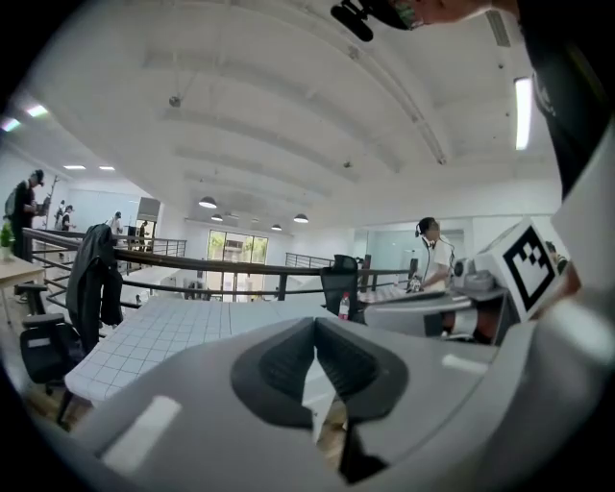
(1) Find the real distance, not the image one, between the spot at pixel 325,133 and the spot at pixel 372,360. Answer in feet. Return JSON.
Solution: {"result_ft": 11.1}
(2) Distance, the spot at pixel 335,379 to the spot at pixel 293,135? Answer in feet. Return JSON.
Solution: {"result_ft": 11.5}
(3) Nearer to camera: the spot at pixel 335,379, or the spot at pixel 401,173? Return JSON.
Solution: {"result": "spot at pixel 335,379"}
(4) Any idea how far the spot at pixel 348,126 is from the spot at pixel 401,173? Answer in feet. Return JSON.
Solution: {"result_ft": 6.5}
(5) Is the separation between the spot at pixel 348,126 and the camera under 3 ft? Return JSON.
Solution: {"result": false}
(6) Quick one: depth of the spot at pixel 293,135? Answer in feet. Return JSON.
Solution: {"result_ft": 8.6}
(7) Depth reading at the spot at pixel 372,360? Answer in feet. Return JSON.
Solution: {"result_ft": 0.2}
